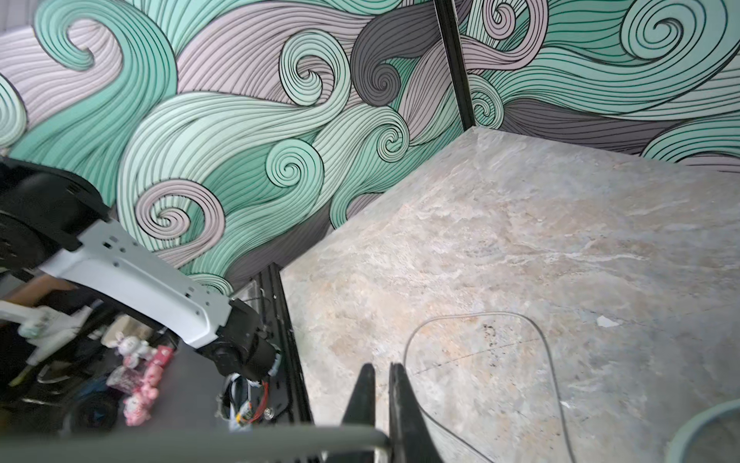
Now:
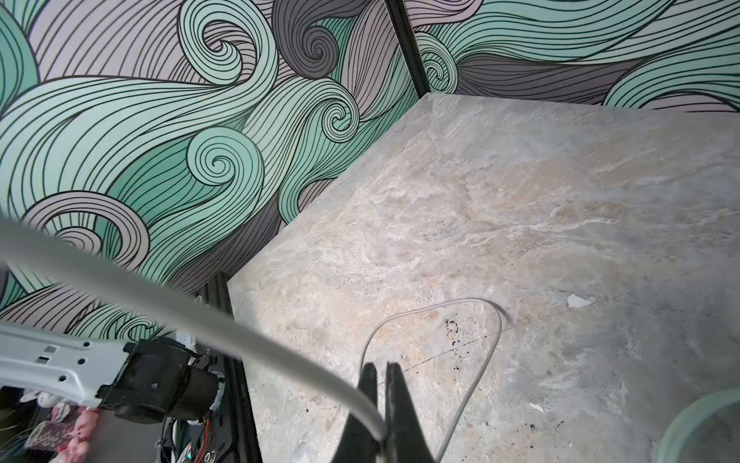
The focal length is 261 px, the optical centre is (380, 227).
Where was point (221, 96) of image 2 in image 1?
[301, 115]
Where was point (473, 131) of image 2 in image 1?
[516, 166]
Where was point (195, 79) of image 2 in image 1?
[285, 99]
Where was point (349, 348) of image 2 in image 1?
[394, 338]
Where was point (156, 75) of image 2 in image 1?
[257, 94]
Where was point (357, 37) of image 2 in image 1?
[417, 74]
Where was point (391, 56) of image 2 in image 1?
[443, 92]
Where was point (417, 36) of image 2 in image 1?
[470, 77]
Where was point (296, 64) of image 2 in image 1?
[364, 93]
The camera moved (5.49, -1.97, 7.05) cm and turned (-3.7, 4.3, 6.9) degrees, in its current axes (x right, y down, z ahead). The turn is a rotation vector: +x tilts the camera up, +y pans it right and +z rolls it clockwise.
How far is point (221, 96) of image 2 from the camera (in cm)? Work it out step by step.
Same point in image 1: (301, 115)
Lens distortion: small, but non-square pixels can throw off triangulation
Depth ≈ 53.8 cm
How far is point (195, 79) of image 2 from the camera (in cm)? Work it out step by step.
Same point in image 1: (285, 99)
Lens distortion: small, but non-square pixels can throw off triangulation
Depth ≈ 50.7 cm
